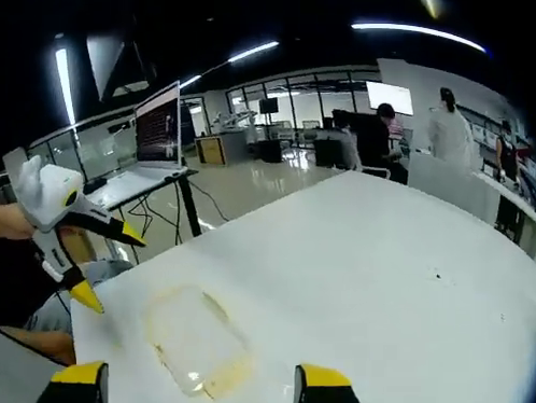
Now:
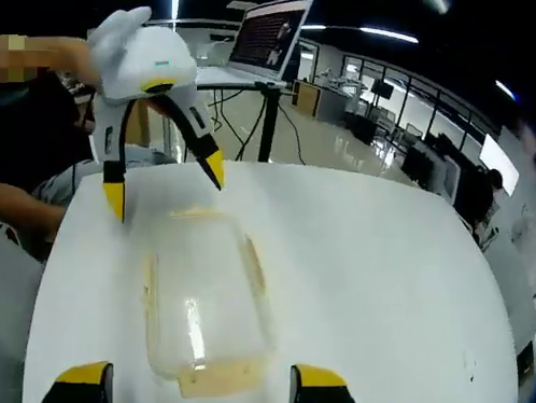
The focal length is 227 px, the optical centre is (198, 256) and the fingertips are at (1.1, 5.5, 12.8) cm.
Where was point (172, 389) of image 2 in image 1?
[203, 397]
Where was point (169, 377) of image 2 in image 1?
[198, 393]
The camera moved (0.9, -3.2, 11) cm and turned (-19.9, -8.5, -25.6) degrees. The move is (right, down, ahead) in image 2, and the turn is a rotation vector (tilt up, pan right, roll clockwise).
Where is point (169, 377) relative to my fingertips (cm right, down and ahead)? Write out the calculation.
Same point in image 1: (198, 393)
Lens distortion: too large to triangulate
Depth by eye ≈ 16.2 cm
Right of the camera ≈ -2.4 cm
Down from the camera ≈ 9.7 cm
From the fingertips = (right, down, depth) - fingertips = (-2.4, 9.7, 16.2) - (1.1, 5.5, 12.8) = (-3.5, 4.2, 3.4) cm
Between the fingers? no
